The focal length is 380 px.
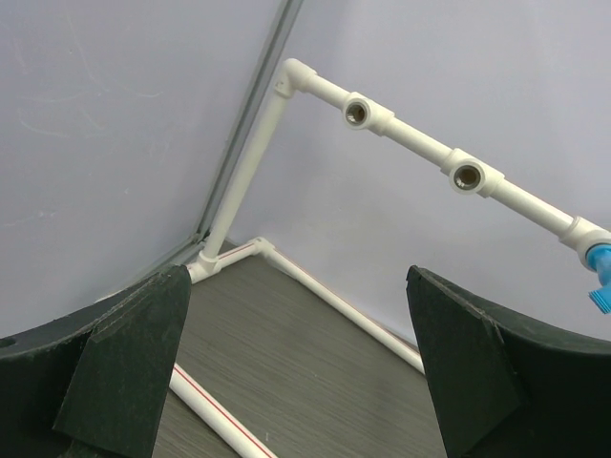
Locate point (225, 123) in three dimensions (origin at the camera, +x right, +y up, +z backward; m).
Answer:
(-0.144, 0.193, -0.670)

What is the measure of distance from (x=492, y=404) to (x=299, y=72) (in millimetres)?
486

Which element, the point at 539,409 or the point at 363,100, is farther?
the point at 363,100

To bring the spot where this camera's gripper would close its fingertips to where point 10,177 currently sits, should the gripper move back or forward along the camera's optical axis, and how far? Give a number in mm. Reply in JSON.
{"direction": "forward", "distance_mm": 164}

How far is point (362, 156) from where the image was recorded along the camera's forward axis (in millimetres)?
720

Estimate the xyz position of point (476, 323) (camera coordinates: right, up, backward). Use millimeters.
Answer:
(42, -23, -92)

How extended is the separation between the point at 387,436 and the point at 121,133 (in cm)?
54.2

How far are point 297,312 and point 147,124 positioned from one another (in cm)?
41.4

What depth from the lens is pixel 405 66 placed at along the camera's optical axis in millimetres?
650

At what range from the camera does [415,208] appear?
2.402ft

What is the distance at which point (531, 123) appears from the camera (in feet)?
2.092

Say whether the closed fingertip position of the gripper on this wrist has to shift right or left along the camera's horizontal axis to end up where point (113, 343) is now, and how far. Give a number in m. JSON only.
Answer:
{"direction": "left", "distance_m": 0.044}

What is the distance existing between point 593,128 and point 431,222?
0.305 m

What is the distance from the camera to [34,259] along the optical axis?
388 millimetres

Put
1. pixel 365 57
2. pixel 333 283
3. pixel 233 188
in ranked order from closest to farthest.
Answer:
1. pixel 233 188
2. pixel 365 57
3. pixel 333 283

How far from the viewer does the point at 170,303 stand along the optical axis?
12.9cm

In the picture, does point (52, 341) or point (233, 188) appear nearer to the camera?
point (52, 341)

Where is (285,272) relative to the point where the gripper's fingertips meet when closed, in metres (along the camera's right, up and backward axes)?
(-0.040, -0.069, -0.641)

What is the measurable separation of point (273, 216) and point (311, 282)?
0.538ft

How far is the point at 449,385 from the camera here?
0.357 feet

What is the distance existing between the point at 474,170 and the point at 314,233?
45.1 cm

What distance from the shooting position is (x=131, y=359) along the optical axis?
0.329ft

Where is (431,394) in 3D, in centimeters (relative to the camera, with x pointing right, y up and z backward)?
(4.2, -5.5, -12.4)

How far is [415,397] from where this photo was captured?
64.7 cm

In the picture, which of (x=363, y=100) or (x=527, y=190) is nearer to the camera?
(x=363, y=100)

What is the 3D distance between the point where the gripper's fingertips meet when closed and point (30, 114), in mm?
291

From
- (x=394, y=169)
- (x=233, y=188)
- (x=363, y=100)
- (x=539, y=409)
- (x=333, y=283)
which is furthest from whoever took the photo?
(x=333, y=283)
